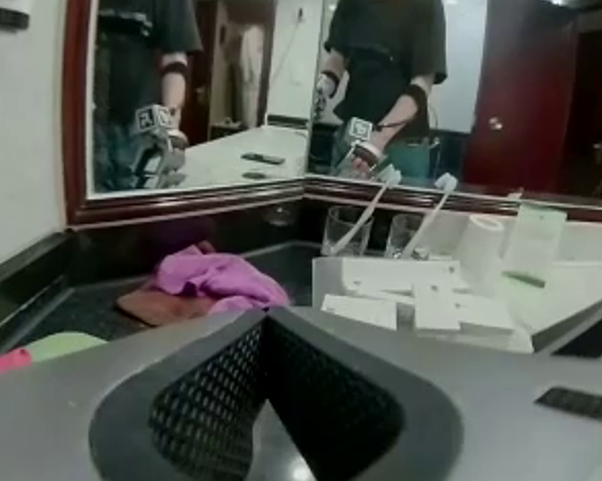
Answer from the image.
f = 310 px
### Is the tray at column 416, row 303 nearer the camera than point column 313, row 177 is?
yes

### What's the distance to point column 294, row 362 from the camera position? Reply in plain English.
About 3.9in from the camera.

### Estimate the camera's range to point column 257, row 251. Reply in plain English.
Estimated at 21.7in.

